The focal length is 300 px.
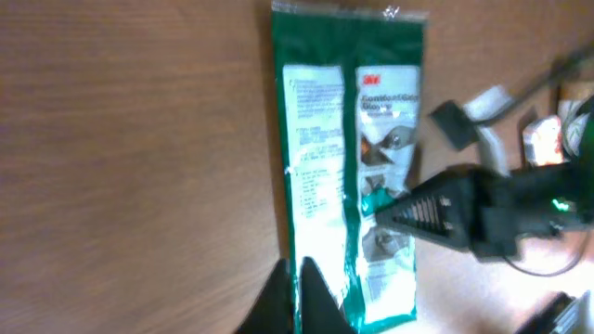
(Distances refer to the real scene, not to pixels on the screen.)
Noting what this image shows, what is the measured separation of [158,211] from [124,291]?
58 mm

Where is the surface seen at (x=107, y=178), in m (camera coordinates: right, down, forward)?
(-0.119, 0.007, 0.187)

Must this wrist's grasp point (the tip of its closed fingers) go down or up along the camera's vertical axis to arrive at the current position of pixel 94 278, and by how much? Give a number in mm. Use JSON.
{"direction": "down", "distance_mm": 38}

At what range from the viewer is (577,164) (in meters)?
0.229

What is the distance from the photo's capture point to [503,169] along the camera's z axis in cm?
24.2

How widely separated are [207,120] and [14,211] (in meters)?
0.120

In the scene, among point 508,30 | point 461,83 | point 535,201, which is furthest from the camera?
point 508,30

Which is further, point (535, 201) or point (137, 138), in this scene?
point (535, 201)

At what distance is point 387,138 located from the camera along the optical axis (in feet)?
0.906

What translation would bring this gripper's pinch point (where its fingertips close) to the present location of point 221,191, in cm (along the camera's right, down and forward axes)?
(-5.6, -1.6, 13.0)

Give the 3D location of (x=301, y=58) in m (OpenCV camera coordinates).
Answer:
(0.002, -0.085, 0.235)

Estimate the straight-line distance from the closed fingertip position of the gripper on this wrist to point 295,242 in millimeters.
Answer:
161

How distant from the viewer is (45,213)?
0.570ft

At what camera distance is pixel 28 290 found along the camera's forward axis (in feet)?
0.573

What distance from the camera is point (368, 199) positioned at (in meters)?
0.277

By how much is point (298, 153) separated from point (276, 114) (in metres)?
0.036

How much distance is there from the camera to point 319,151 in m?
0.252

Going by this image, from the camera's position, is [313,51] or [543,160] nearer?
[313,51]

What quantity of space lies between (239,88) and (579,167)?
0.263 m

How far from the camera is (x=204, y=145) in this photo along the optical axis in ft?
0.704

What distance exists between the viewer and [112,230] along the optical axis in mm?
192

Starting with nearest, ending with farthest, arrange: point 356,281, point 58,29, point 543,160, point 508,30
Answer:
point 58,29, point 356,281, point 508,30, point 543,160

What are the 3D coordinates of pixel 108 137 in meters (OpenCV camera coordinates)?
(-0.117, -0.018, 0.184)

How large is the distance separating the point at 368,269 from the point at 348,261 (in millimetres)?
26

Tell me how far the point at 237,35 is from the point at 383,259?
9.35 inches

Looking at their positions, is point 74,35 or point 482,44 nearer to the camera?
point 74,35

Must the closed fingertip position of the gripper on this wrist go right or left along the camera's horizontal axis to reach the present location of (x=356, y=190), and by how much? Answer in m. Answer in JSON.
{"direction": "right", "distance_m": 0.054}
